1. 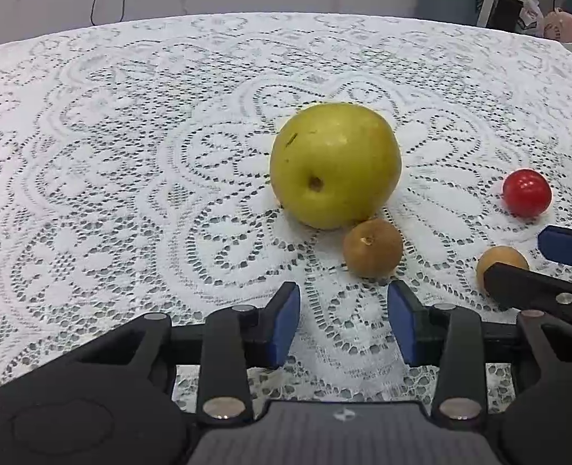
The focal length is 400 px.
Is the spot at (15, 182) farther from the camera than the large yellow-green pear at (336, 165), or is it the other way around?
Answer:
spot at (15, 182)
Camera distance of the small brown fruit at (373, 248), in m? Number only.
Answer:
0.169
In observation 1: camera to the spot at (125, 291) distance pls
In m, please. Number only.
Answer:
0.173
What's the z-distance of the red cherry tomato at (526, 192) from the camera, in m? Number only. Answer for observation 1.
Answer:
0.202
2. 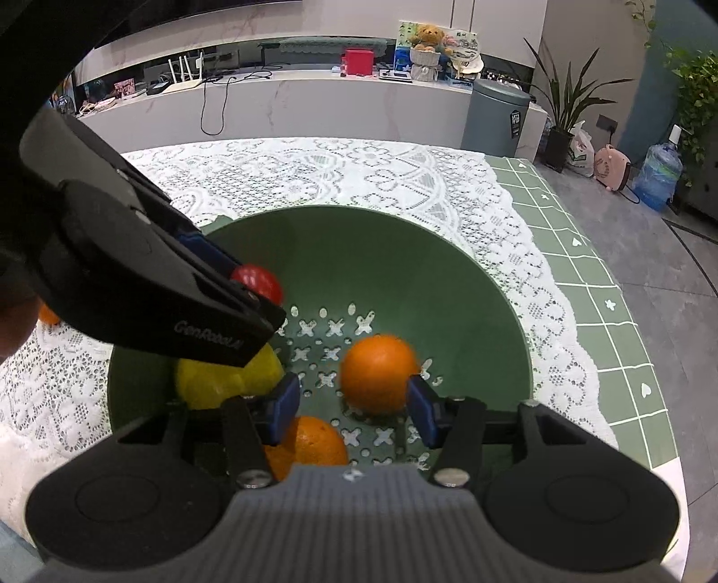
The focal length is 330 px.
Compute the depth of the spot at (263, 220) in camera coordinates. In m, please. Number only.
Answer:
0.198
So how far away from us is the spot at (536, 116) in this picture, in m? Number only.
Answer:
1.229
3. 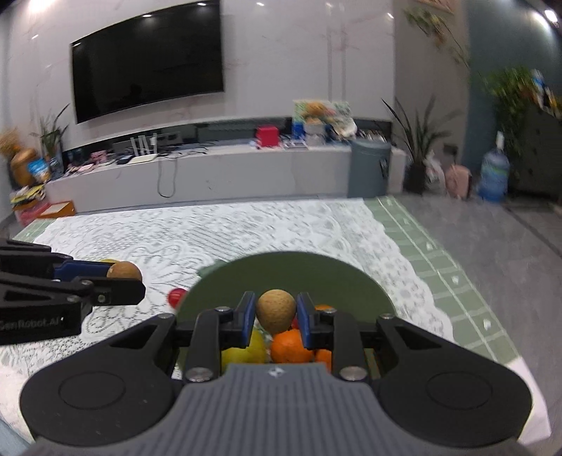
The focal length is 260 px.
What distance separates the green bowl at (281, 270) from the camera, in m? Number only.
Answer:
0.299
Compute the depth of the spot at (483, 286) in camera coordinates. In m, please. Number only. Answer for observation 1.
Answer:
0.176
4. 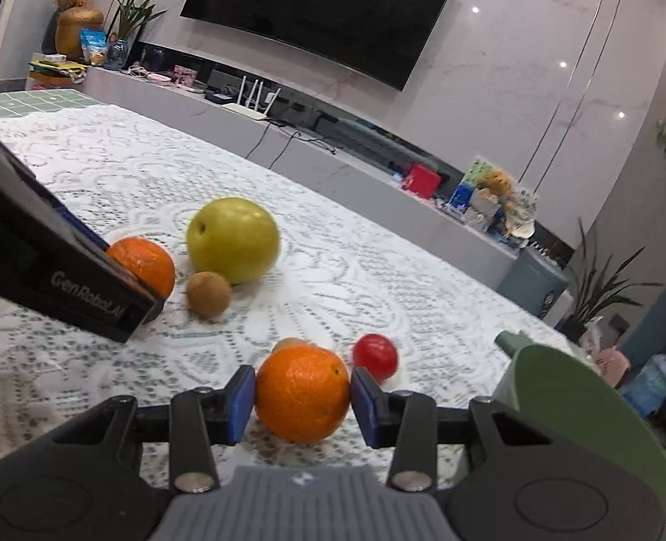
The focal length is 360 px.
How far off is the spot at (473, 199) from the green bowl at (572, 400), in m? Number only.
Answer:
1.532
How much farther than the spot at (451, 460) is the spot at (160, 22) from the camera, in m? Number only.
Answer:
1.379
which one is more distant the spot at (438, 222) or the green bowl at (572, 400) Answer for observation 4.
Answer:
spot at (438, 222)
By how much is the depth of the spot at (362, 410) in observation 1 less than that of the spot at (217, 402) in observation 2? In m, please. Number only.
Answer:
0.078
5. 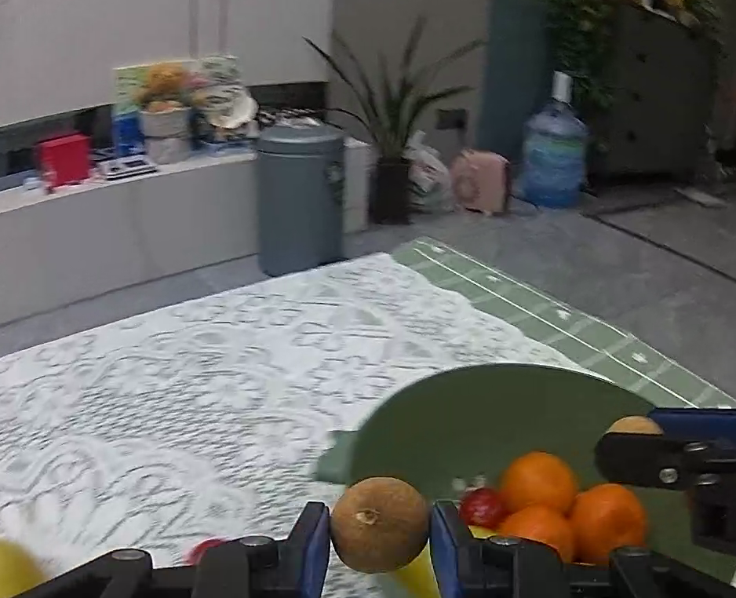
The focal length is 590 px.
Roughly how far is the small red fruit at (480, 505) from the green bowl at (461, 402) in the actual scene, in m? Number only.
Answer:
0.059
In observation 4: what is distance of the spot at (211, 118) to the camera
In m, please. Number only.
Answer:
1.506
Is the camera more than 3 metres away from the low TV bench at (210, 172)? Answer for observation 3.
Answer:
no
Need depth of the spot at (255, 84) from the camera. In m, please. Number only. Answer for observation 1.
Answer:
0.298
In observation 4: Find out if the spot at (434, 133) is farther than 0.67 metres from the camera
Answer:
yes
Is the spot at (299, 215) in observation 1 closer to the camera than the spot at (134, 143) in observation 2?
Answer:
yes
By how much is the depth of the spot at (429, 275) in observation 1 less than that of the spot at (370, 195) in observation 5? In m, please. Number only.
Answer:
1.826
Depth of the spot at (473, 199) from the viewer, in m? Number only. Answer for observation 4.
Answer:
1.606
